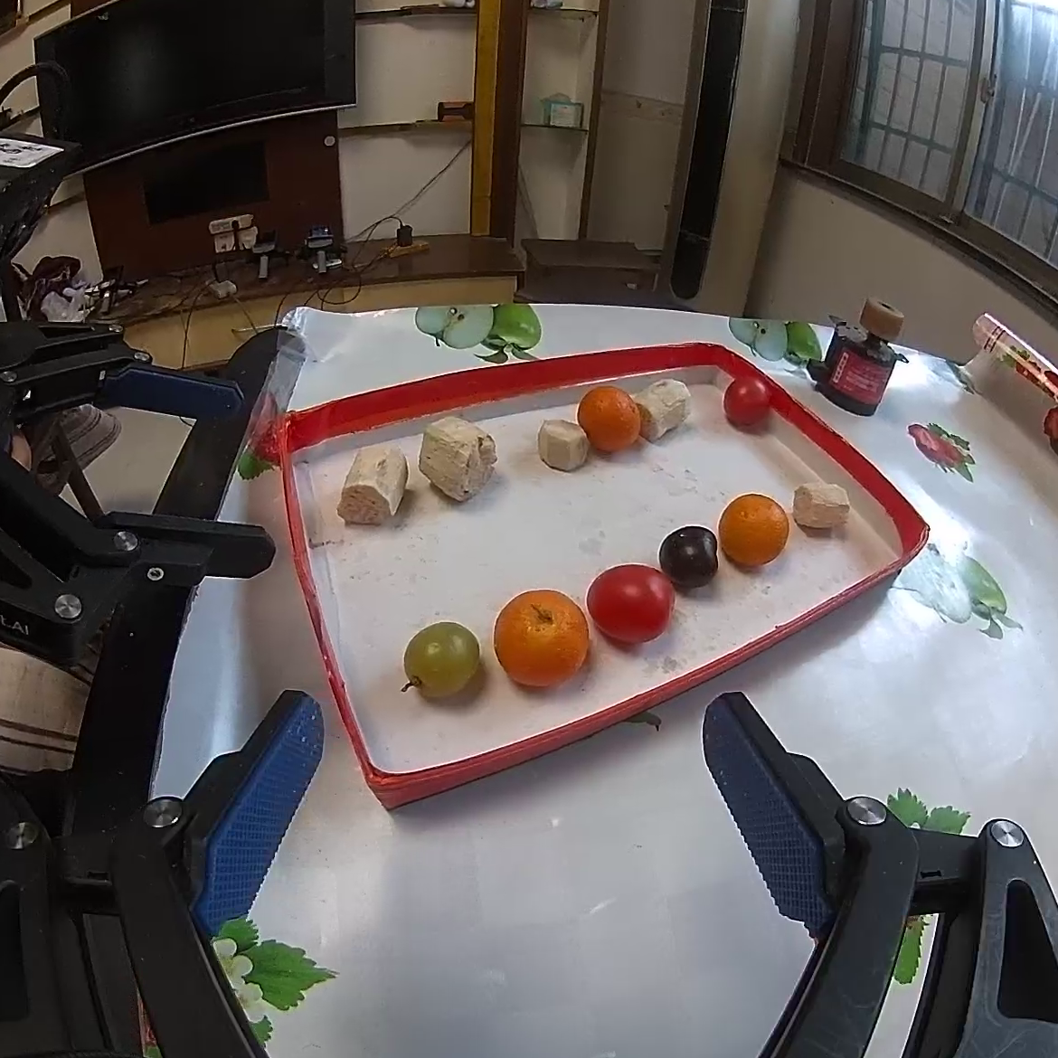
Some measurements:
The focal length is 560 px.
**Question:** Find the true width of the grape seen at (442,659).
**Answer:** Approx. 0.027 m

